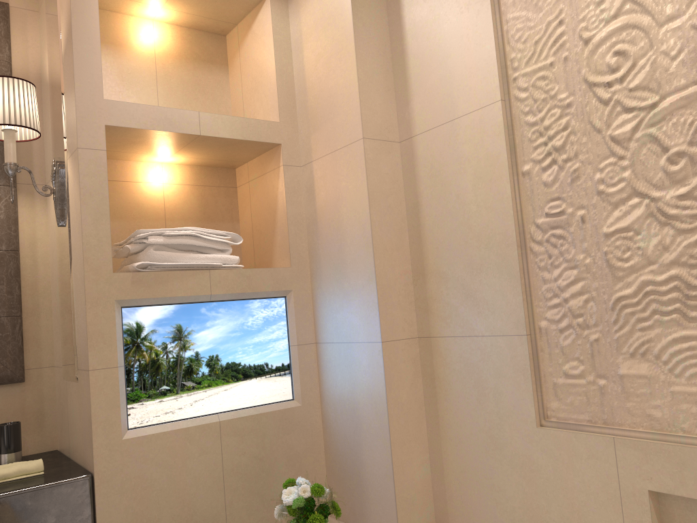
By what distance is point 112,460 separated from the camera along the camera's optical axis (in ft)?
5.60

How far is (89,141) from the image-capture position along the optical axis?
1770 mm

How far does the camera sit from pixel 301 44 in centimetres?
218

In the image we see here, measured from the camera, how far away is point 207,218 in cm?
236

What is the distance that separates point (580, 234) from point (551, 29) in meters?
0.53

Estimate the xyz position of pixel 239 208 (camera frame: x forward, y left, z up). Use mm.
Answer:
(2441, 442, 216)

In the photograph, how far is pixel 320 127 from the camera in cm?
209

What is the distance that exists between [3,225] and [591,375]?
187 cm

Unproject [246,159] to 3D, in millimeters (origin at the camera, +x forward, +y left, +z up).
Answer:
(2331, 393, 393)

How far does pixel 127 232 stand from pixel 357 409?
103 cm

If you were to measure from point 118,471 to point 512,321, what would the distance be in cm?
118

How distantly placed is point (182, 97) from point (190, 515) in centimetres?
152

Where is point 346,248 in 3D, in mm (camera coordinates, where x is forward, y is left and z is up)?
(1982, 6, 41)

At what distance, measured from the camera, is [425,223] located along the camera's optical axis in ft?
6.22

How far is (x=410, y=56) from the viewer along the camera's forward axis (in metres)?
1.94

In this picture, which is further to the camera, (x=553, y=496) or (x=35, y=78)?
(x=35, y=78)

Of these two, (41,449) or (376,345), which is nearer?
(376,345)

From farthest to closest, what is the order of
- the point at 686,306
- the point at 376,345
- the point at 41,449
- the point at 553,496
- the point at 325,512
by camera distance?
the point at 41,449 → the point at 376,345 → the point at 325,512 → the point at 553,496 → the point at 686,306

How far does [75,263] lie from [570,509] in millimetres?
1523

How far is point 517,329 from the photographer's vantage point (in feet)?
5.30

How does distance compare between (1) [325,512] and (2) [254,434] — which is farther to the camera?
(2) [254,434]

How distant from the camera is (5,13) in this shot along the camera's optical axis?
6.89 feet

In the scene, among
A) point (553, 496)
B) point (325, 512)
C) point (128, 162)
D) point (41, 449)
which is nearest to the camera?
point (553, 496)
